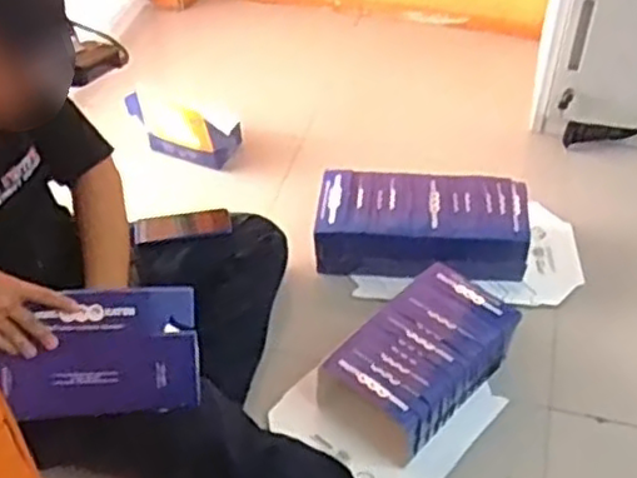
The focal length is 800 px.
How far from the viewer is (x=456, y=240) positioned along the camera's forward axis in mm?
1486

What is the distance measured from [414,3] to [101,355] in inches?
63.81

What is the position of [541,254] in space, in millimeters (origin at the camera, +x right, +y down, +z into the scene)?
(440, 31, 1568)

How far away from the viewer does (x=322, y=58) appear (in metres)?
2.43

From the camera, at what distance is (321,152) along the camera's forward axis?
8.118 ft

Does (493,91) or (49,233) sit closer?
(49,233)

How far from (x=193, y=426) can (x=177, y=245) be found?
0.42m

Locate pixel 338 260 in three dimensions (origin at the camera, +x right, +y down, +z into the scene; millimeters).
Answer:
(39, 42, 1556)

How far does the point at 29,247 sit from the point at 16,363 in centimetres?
23.1

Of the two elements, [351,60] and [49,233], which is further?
[351,60]

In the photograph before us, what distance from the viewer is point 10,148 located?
3.683 feet

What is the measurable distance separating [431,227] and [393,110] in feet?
3.35

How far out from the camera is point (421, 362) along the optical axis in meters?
1.25

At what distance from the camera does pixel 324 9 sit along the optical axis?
7.808 feet

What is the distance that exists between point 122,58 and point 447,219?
68.8 centimetres

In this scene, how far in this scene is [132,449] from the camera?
1.15 metres

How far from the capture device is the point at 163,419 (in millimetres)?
1078

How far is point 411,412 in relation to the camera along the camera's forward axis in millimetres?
1186

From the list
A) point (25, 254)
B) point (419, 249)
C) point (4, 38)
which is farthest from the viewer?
point (419, 249)

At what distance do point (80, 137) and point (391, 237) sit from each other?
57.5 cm

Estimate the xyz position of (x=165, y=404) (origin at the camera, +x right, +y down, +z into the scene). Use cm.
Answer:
(-20.2, 22.0, 107.4)

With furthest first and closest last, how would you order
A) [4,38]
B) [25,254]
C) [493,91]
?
[493,91] > [25,254] > [4,38]

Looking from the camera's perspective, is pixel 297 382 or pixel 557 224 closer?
pixel 297 382
